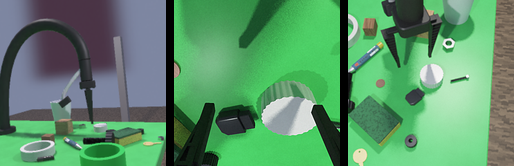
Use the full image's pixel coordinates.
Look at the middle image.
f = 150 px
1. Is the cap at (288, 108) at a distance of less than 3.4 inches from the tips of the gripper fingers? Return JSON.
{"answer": true}
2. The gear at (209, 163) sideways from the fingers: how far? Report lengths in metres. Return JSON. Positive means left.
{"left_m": 0.063}
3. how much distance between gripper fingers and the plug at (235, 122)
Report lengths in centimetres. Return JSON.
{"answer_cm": 6.8}
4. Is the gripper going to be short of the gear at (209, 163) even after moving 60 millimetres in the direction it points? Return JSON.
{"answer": false}
